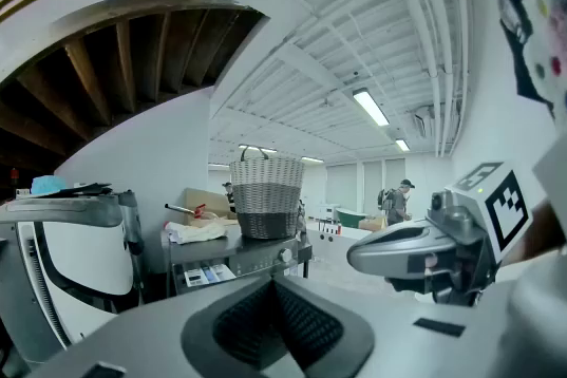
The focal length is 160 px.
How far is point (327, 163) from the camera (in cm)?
554.0
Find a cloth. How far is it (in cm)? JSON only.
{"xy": [180, 233], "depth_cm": 72.4}
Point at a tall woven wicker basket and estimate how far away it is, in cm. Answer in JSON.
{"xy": [266, 185], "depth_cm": 75.9}
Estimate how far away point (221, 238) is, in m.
0.806
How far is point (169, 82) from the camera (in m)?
1.345
